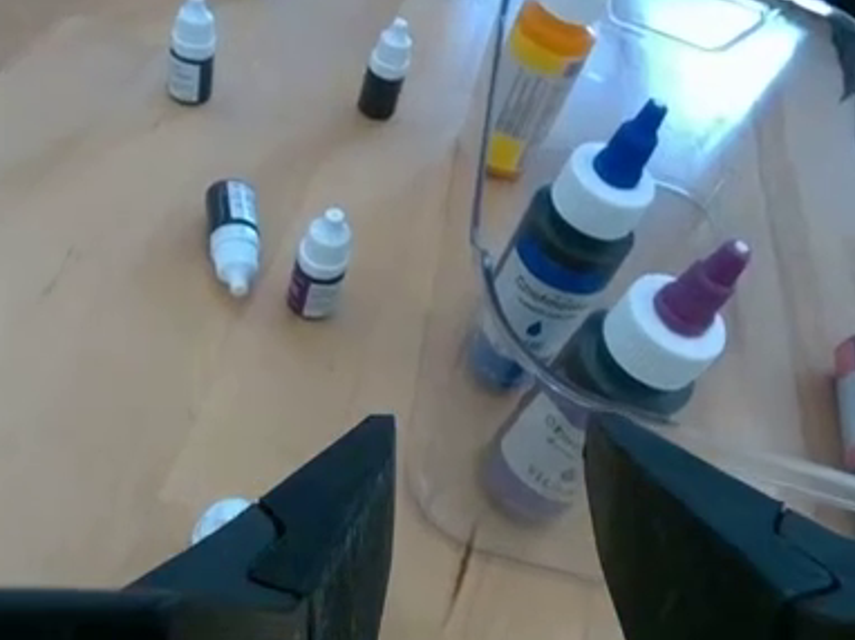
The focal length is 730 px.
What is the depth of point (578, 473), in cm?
21.6
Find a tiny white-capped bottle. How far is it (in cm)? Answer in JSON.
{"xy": [321, 265], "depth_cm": 25.3}
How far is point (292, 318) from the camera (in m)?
0.272
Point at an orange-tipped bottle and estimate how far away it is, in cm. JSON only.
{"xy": [549, 39], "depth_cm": 30.1}
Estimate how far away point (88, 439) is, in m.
0.223
